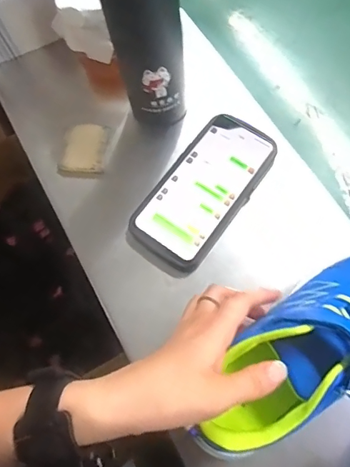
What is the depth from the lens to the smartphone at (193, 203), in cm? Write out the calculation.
Edge pixels: (252, 126), (154, 255)
True span parallel to the image plane: about 16.1 cm
Apparent span = sqrt((252 - 154)^2 + (255 - 126)^2) = 162 px
Focal length: about 450 px
Depth = focal length * true span / apparent span = 450 * 16.1 / 162 = 44.7 cm
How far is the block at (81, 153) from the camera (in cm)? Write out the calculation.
Edge pixels: (85, 123), (85, 176)
True span parallel to the image plane: about 5.5 cm
Apparent span = 176 - 123 = 53 px
Depth = focal length * true span / apparent span = 450 * 5.5 / 53 = 46.7 cm
